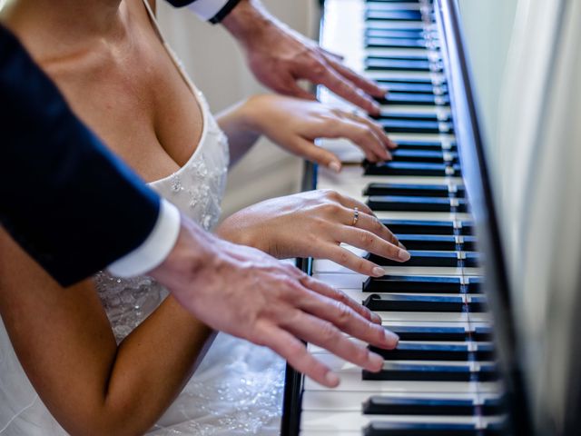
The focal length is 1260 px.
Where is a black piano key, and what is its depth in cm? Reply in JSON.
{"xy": [428, 406], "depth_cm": 93.8}
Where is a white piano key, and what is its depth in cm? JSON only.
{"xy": [366, 420], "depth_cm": 94.5}
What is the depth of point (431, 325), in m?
1.024
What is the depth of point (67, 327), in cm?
97.7
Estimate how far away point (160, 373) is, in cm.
101.2
